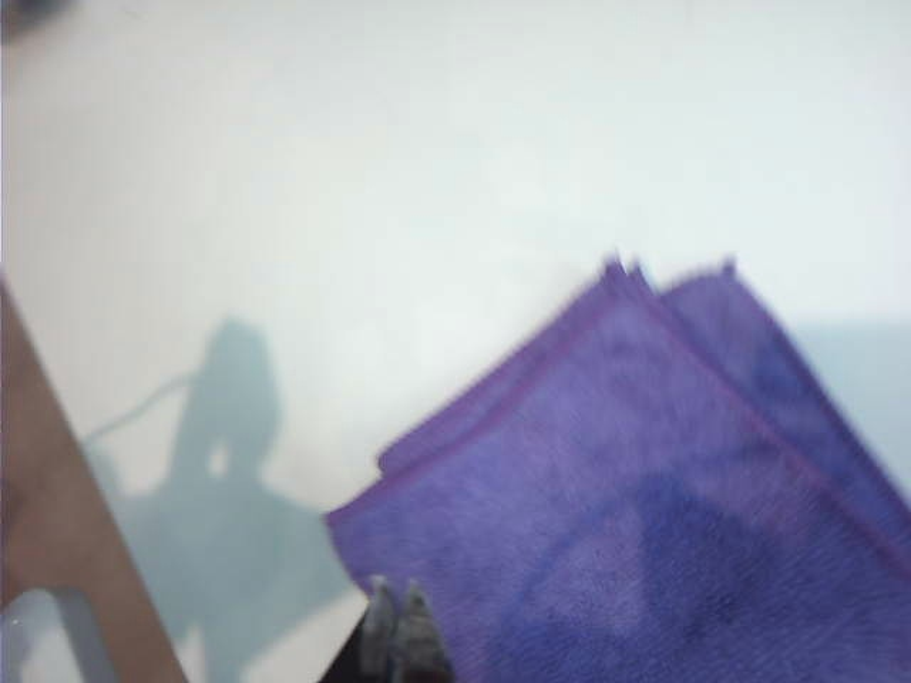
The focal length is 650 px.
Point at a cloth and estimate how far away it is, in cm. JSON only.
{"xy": [655, 498], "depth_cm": 21.0}
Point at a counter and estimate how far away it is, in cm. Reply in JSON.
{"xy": [357, 171], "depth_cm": 30.9}
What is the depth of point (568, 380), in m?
0.227
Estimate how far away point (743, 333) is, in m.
0.207
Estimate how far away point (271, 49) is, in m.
0.350
